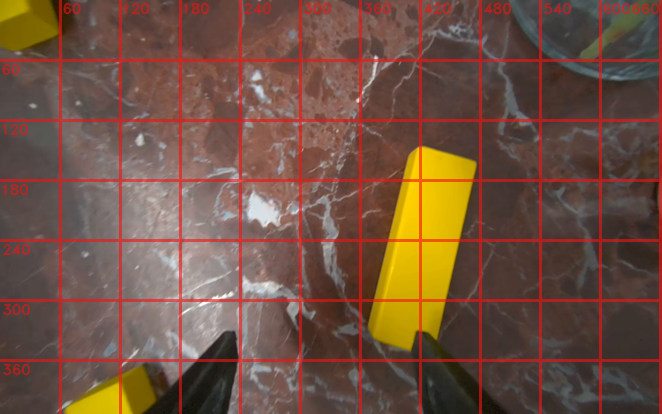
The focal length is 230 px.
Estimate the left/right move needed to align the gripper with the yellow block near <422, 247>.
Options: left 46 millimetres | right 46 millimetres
right 46 millimetres

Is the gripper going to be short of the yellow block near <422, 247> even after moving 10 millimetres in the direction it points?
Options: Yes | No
Yes

